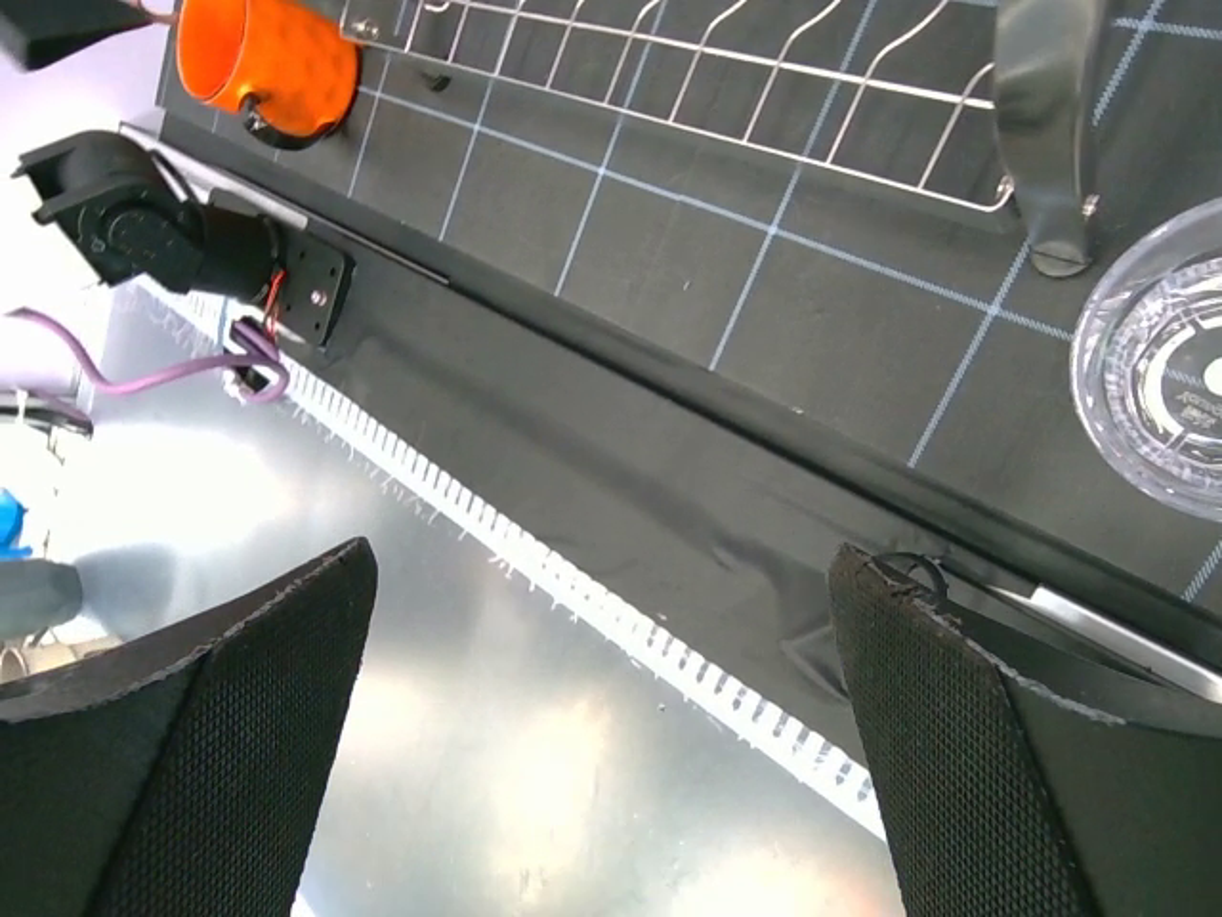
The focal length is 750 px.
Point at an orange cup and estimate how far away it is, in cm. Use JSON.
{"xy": [270, 62], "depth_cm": 46.4}
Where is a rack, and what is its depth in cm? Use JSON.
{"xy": [1024, 96], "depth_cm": 17.1}
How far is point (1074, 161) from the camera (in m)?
0.19
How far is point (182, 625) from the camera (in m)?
0.10
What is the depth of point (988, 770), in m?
0.08
